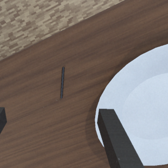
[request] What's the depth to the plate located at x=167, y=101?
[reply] Depth: 24.9 cm.
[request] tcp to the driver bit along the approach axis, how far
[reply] Around 10.0 cm to go.
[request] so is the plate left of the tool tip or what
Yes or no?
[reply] No.
